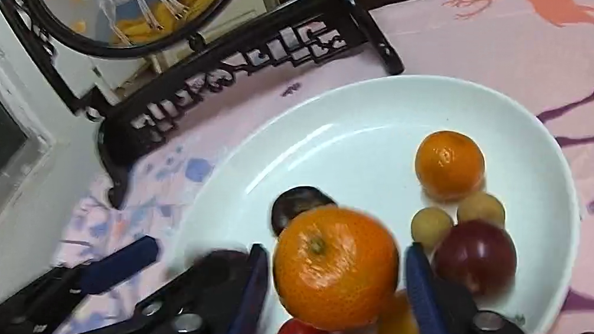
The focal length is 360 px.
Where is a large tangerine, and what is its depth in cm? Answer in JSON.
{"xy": [336, 269], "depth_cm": 11.0}
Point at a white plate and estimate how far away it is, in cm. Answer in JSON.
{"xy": [345, 130], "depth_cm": 29.0}
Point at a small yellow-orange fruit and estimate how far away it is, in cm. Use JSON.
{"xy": [398, 328], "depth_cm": 13.5}
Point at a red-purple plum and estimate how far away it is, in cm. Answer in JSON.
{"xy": [475, 257], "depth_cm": 14.2}
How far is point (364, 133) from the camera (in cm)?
28.3
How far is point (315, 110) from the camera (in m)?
0.298
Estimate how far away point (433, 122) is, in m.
0.257
